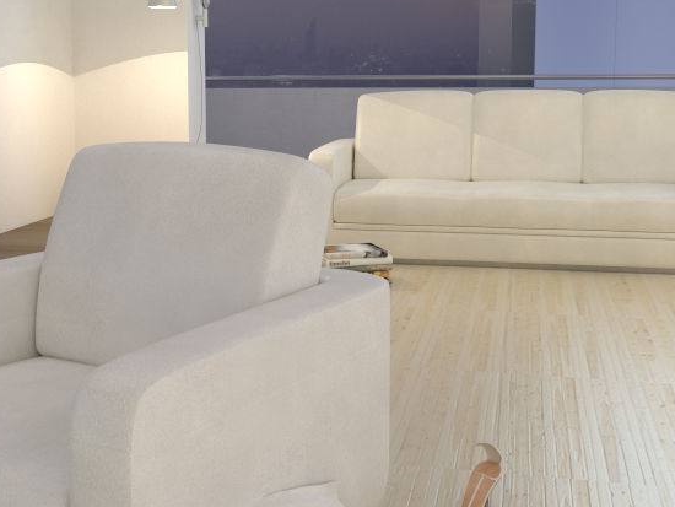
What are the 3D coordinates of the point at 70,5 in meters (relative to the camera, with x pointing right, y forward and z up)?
(-1.56, 6.19, 1.45)

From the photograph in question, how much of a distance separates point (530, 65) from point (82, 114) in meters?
3.66

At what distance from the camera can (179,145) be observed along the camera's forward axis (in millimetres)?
2331

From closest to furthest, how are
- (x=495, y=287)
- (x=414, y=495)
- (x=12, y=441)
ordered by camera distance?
1. (x=12, y=441)
2. (x=414, y=495)
3. (x=495, y=287)

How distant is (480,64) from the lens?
842 cm

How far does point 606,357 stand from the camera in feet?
12.8

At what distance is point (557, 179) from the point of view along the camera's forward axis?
5889 mm

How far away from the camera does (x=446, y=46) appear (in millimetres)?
14697

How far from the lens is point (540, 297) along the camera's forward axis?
15.9ft

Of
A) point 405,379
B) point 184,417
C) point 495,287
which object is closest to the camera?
point 184,417

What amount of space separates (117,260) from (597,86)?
6594 millimetres

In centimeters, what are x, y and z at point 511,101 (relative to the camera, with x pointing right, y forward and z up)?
(94, 598, 83)

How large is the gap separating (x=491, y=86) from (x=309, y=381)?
22.1ft

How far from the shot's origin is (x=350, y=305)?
2.13 meters

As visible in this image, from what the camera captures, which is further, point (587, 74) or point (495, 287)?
point (587, 74)

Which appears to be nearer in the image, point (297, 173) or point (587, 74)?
point (297, 173)

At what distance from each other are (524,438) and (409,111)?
10.7ft

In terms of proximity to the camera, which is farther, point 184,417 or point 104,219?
point 104,219

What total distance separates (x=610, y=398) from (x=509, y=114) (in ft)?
9.13

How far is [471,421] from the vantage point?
3.20m

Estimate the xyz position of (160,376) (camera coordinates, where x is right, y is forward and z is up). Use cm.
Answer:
(-27, 164, -18)

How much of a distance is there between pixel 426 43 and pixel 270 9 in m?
2.36

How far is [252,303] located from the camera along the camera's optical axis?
7.01 ft
